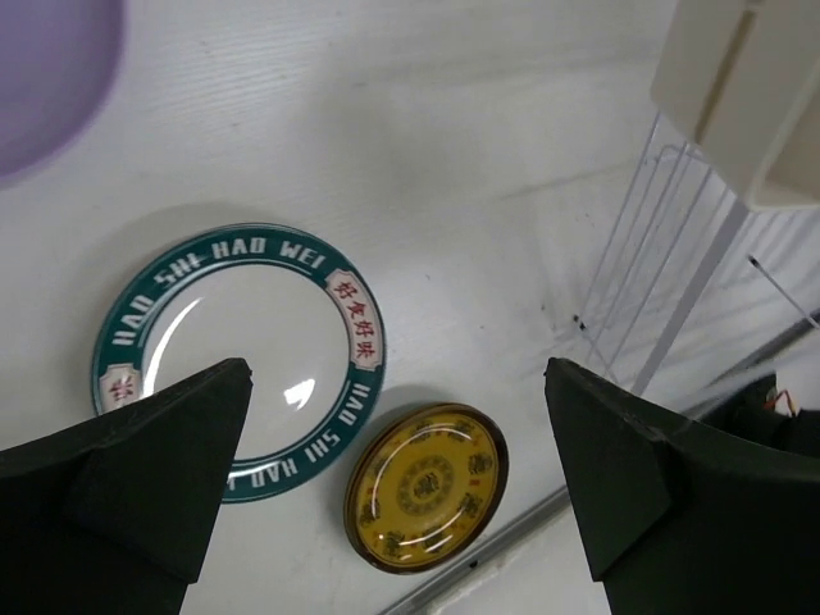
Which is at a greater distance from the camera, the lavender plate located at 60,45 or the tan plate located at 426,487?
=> tan plate
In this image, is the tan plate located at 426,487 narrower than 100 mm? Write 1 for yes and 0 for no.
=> 0
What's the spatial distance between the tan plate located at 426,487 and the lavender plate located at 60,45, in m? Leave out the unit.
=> 0.381
